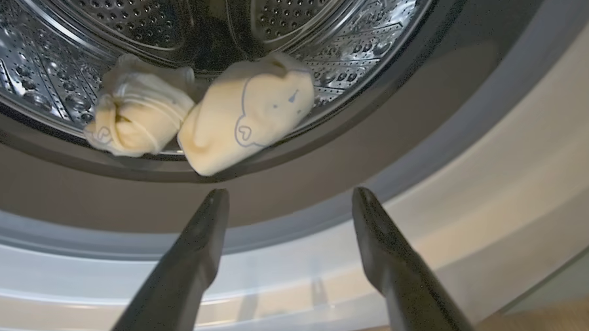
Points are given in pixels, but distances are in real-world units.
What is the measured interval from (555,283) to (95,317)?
428mm

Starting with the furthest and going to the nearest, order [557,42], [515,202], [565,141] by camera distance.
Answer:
[515,202] → [565,141] → [557,42]

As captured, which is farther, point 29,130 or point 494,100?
point 29,130

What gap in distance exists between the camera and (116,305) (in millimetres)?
234

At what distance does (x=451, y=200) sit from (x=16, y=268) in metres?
0.258

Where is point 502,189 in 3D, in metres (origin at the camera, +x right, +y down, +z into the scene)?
(0.121, 0.014, 0.187)

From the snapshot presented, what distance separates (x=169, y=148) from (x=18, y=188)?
9.0 cm

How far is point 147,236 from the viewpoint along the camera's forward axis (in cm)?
19.3

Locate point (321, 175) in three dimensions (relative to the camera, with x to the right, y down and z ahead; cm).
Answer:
(1.6, 0.6, 19.1)

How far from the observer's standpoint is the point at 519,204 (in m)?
0.190

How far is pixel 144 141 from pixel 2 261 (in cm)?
10.1

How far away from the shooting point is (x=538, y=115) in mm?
145

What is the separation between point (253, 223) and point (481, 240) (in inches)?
5.78

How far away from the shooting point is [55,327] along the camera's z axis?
22.3cm

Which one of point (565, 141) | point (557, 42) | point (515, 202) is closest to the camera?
point (557, 42)

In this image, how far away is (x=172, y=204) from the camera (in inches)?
8.31

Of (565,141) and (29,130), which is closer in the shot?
(565,141)

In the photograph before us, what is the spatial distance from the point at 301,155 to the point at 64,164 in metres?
0.153

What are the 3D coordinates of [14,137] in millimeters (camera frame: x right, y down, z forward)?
(-174, -17, 191)

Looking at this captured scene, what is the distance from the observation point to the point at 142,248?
0.194 meters

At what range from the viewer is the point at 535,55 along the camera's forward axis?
118 millimetres

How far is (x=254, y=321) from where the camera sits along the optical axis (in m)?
0.266

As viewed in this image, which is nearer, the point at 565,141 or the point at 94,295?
the point at 565,141
